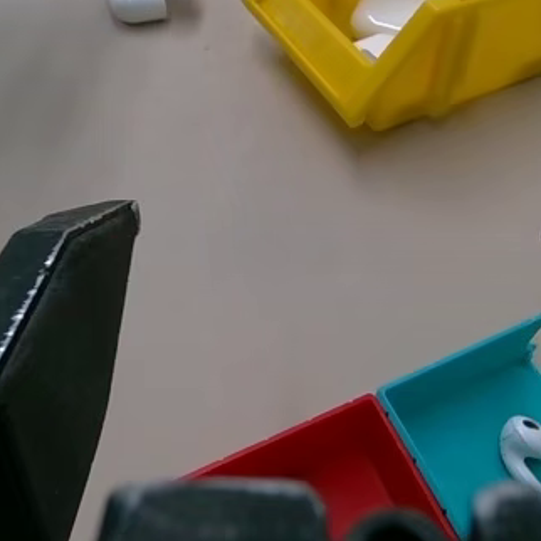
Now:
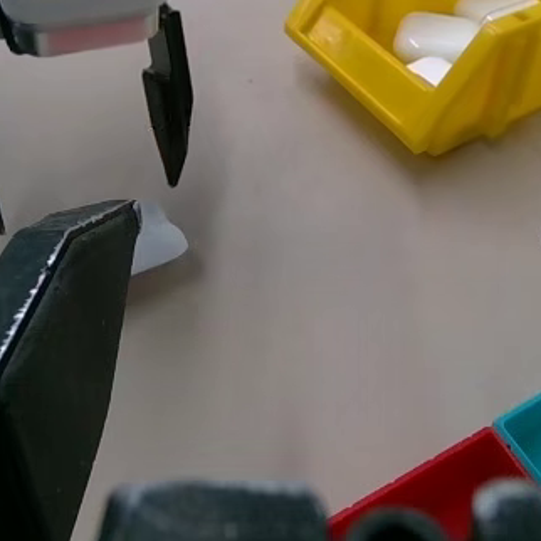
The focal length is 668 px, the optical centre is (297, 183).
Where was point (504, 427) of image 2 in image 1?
[386, 395]
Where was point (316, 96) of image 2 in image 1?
[270, 69]
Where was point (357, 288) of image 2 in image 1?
[279, 255]
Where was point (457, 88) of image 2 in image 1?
[395, 64]
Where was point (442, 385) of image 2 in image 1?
[347, 353]
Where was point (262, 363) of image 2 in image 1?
[175, 322]
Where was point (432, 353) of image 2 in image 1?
[342, 322]
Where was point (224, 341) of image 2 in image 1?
[141, 299]
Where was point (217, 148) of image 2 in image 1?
[163, 113]
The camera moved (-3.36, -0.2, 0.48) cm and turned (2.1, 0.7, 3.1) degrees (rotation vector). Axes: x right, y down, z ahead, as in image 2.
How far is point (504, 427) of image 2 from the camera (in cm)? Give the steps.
Match in image 1: (386, 395)
Lens distortion: small
Without the rotation = (386, 395) rotated by (-2.1, -0.7, -3.1) degrees = (391, 417)
Shift in x = 391 − 504 = -113 px
Pixels from centre = 391 − 297 = 94 px
Depth = (focal length × move right − pixels from centre × move ahead) ÷ shift = (668 × (-3.36) − 94 × 0.48) ÷ (-113) = (-2244.48 − 45.12) ÷ (-113) = -2289.6 ÷ (-113) = 20.3 cm
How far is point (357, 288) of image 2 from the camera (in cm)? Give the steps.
Match in image 1: (279, 255)
Lens distortion: small
Without the rotation = (279, 255) rotated by (-2.1, -0.7, -3.1) degrees = (275, 281)
Shift in x = 275 − 357 = -82 px
Pixels from centre = 275 − 297 = -22 px
Depth = (focal length × move right − pixels from centre × move ahead) ÷ shift = (668 × (-3.36) − (-22) × 0.48) ÷ (-82) = (-2244.48 − (-10.56)) ÷ (-82) = -2233.92 ÷ (-82) = 27.2 cm
